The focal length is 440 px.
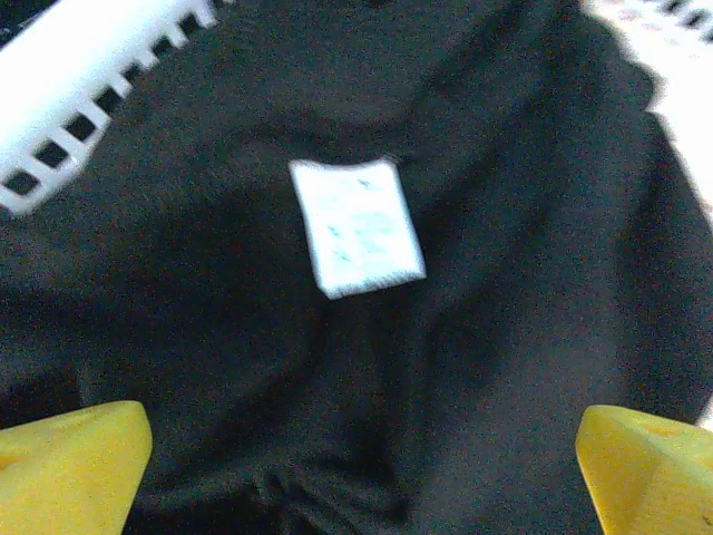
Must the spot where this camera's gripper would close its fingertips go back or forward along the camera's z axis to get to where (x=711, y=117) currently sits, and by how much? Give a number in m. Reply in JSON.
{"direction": "forward", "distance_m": 0.111}

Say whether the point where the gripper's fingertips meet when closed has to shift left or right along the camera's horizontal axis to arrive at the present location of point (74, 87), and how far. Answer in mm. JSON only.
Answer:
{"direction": "left", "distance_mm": 73}

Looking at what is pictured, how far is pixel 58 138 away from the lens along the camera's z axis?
0.114 meters

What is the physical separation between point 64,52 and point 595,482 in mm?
154

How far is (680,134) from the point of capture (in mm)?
212

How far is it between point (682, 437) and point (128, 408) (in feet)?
0.339

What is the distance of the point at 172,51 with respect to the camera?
0.402 feet

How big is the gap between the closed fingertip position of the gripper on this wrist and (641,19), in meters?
0.219

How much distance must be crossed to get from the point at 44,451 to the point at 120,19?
0.101m

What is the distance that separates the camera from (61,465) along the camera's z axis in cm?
6.9

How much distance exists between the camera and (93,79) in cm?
11.1

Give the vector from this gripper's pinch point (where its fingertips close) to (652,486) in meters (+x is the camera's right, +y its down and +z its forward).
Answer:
(0.048, 0.002, -0.022)

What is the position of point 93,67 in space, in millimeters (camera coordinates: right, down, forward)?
(-67, -51, 110)

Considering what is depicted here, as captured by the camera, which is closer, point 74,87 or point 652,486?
point 652,486

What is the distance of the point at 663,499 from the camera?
68 millimetres

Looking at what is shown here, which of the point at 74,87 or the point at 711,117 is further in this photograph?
the point at 711,117

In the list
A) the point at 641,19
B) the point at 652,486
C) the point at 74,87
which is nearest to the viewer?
the point at 652,486

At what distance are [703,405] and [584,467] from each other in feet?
0.349

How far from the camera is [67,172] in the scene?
12.1 centimetres

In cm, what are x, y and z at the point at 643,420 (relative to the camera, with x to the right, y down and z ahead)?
(5.5, 2.9, 8.2)

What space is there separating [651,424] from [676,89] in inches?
7.73

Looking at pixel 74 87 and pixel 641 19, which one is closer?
pixel 74 87

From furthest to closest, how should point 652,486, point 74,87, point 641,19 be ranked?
point 641,19 → point 74,87 → point 652,486

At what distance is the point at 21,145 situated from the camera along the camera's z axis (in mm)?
108

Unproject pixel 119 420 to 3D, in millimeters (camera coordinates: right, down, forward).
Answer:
(-46, 30, 84)

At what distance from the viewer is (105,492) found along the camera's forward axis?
80 millimetres
